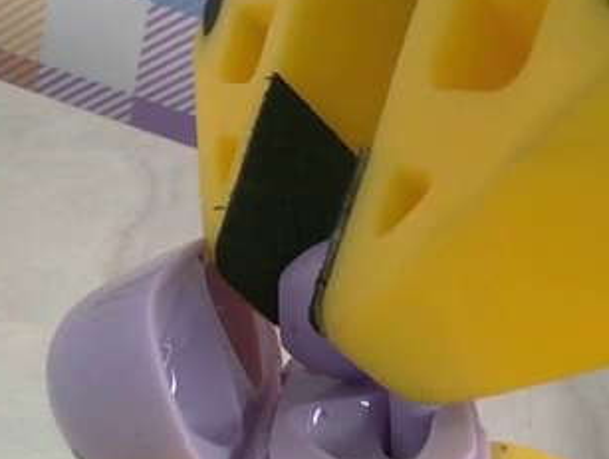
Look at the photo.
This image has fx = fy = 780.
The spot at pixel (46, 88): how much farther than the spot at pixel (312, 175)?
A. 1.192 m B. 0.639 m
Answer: B.
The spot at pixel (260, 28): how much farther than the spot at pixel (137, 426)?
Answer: 0.023 m
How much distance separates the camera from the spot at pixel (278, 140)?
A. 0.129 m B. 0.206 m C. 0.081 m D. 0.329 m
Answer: C.
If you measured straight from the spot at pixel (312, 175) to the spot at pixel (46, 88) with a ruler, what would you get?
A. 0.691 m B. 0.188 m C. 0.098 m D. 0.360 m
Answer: A.
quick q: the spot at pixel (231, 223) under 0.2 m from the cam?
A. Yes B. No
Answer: A.
